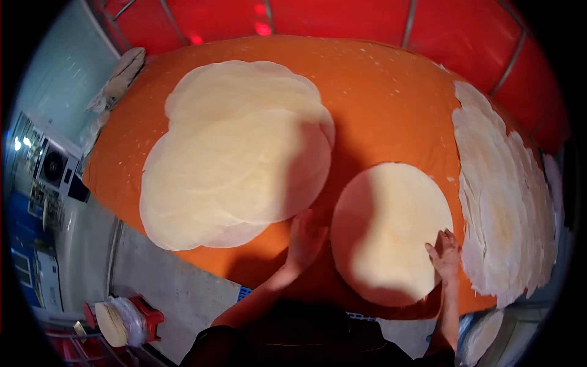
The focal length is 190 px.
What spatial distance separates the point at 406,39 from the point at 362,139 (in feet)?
2.90

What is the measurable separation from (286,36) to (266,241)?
3.545 ft

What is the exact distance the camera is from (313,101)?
0.60 meters

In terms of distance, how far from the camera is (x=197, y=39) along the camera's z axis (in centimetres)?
97.1

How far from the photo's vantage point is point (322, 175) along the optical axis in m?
0.50

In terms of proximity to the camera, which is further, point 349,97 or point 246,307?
point 349,97

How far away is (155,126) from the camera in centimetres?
66.2

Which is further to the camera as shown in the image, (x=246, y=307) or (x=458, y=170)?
(x=458, y=170)

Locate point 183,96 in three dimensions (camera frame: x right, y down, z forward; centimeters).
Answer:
(-47.7, -39.1, 66.9)

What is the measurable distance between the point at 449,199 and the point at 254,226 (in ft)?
2.00

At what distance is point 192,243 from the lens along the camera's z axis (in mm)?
466

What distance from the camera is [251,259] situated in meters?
0.44

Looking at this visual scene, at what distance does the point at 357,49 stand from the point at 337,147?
0.64m

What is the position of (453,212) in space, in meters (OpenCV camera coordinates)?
(0.523, 0.088, 0.427)

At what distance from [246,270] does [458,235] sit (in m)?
0.66

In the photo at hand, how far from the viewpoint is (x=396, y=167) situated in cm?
48.4

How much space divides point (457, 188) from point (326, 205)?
1.590 feet

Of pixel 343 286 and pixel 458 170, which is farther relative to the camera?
pixel 458 170

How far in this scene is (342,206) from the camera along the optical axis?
0.46 m

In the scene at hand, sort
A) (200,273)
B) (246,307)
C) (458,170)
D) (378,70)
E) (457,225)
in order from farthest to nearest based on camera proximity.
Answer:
(200,273), (378,70), (458,170), (457,225), (246,307)

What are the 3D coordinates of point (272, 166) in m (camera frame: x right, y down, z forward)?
(-0.050, -0.052, 0.524)

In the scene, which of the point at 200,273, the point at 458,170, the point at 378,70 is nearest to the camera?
the point at 458,170

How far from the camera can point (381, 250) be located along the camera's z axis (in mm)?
403
